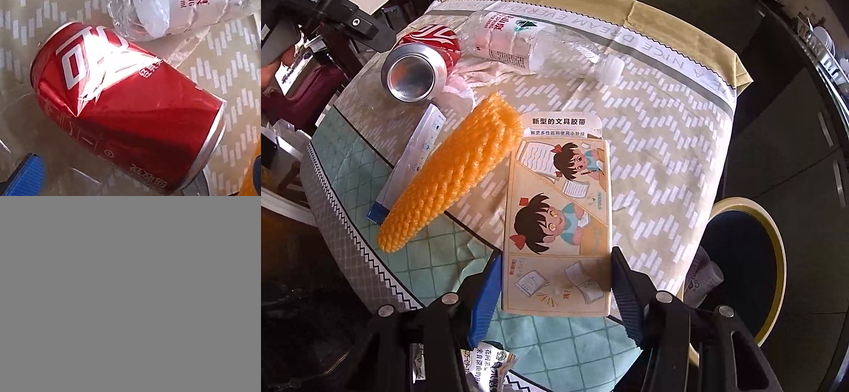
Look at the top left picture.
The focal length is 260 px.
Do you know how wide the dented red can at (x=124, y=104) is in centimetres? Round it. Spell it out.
seven centimetres

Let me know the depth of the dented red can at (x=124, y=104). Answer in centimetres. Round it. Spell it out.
thirteen centimetres

